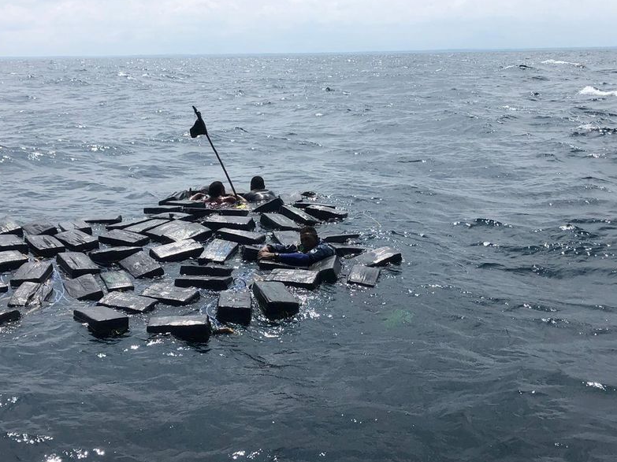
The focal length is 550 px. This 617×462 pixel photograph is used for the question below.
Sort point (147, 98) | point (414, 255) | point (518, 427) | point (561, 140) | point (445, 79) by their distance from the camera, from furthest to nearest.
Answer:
1. point (445, 79)
2. point (147, 98)
3. point (561, 140)
4. point (414, 255)
5. point (518, 427)

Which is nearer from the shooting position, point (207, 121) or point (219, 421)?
point (219, 421)

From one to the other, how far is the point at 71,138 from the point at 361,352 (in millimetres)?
25195

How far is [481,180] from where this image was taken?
742 inches

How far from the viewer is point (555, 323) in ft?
28.1

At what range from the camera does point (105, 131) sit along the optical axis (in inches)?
1230

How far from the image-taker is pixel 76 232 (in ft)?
39.1

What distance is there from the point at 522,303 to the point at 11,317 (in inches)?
321

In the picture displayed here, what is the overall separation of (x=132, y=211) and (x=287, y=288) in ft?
24.9

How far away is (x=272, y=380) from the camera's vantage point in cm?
697

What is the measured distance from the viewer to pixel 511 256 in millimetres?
11582

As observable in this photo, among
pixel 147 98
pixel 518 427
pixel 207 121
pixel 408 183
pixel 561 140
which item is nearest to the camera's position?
pixel 518 427

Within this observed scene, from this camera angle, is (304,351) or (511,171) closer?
(304,351)

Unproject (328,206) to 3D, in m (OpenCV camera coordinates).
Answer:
(0.55, -0.66, 14.77)

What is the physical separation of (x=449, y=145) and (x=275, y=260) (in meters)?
17.5

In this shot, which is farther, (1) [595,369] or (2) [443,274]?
(2) [443,274]

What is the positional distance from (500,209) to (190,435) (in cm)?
1164

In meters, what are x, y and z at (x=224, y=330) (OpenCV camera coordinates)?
(-1.23, 1.46, 8.09)

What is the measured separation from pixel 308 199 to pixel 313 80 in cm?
6364

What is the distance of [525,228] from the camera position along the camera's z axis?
13.3 meters

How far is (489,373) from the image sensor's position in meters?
7.16

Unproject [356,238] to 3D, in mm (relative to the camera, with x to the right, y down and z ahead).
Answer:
(1106, 181, 12632)

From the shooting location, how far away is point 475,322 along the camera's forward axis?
8.62 meters
